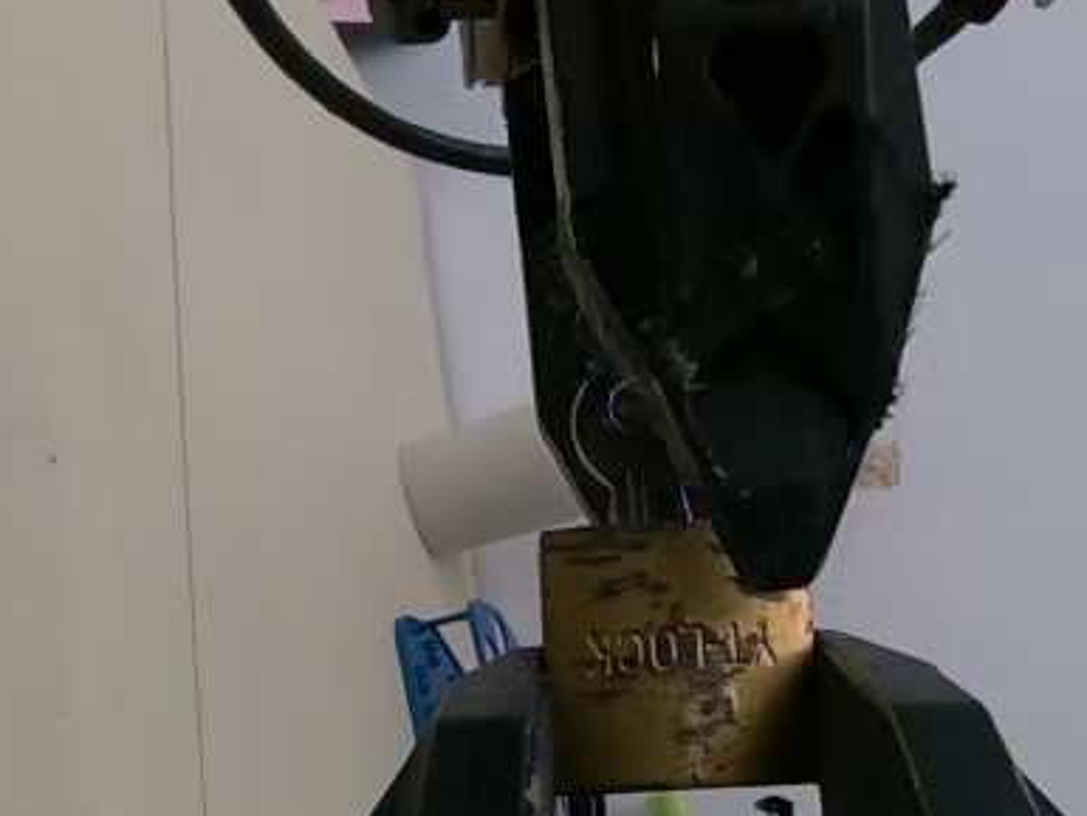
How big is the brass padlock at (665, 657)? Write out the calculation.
Actual size ~ 2.3 cm
Edge pixels: (546, 663), (811, 650)
Size in the image = sqrt((811 - 546)**2 + (663 - 650)**2) = 265 px
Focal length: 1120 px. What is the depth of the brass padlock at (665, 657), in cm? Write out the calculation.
Depth = focal length * actual size / size in the image = 1120 * 2.3 / 265 = 9.7 cm
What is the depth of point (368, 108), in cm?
22.2
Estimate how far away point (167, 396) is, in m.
0.41
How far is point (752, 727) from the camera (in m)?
0.10
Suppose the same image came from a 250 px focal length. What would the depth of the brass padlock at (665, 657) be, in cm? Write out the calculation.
Depth = focal length * actual size / size in the image = 250 * 2.3 / 265 = 2.2 cm
